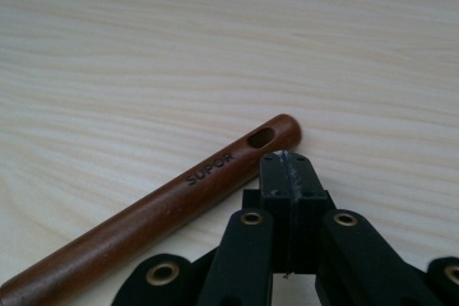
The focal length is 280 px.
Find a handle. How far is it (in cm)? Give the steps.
Position in the image: (176, 191)
Endpoints: (140, 200), (162, 236)
Size in the image = √((162 - 140)² + (236 - 200)²) = 42 px
True size ≈ 1.7 cm
Distance = focal length × true size / size in the image = 280 × 1.7 / 42 = 11.3 cm
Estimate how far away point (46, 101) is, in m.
0.168
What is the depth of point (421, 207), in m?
0.120
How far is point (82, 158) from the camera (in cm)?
14.2
